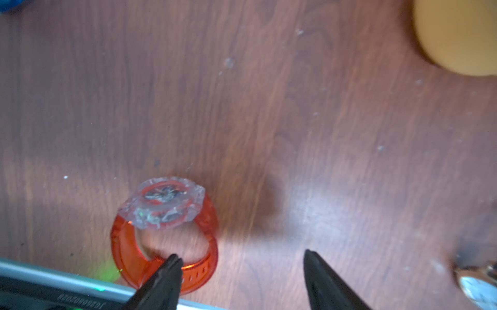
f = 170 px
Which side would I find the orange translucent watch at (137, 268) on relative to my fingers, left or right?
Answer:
Left.
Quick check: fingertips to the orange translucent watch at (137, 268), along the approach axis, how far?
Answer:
Approximately 1.1 centimeters.
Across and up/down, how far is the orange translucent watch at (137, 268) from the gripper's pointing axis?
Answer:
Left 7.3 centimeters, then down 2.8 centimeters.
